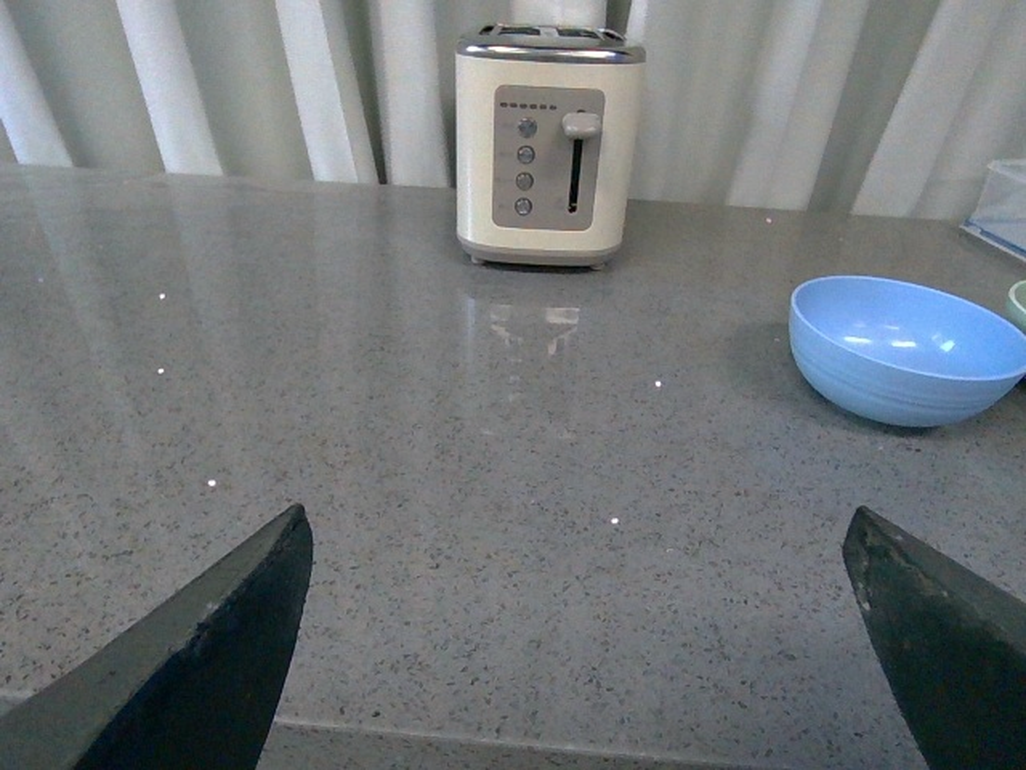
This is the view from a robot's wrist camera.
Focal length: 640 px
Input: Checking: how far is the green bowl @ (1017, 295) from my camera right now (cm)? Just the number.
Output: 39.8
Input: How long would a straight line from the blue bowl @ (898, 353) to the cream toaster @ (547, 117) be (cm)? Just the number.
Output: 30.5
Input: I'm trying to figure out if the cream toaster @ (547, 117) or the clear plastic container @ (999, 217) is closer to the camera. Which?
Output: cream toaster
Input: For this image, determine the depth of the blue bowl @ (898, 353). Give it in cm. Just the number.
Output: 42.8
